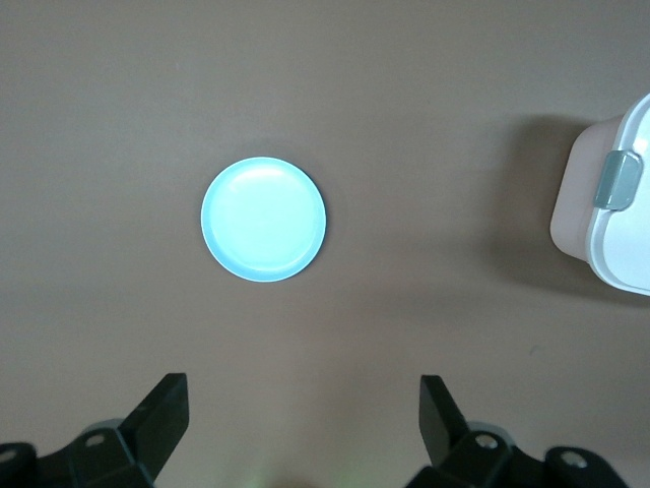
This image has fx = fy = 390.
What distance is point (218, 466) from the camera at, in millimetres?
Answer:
Approximately 666 mm.
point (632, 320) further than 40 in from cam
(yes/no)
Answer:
No.
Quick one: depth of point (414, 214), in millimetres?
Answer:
Approximately 596 mm.
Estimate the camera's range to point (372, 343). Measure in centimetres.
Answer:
Approximately 62.9 cm.
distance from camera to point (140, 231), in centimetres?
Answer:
Approximately 60.5 cm.
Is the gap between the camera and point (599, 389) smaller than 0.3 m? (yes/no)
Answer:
No.
